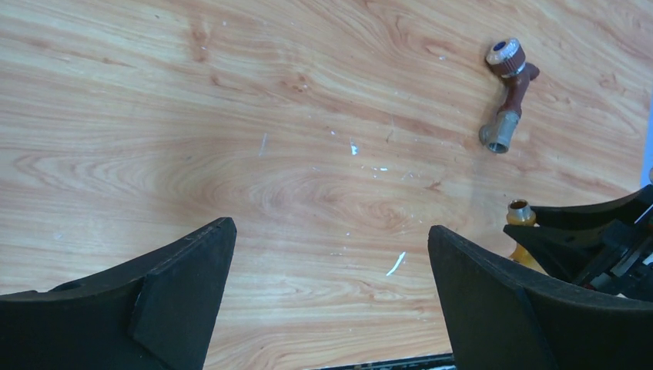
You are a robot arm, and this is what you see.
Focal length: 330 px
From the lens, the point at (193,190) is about 27.4 centimeters away.
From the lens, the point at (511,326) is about 8.0 centimeters away.
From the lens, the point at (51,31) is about 22.8 centimeters away.
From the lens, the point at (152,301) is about 8.3 centimeters away.
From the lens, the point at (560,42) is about 48.5 centimeters away.
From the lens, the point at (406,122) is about 36.7 centimeters away.
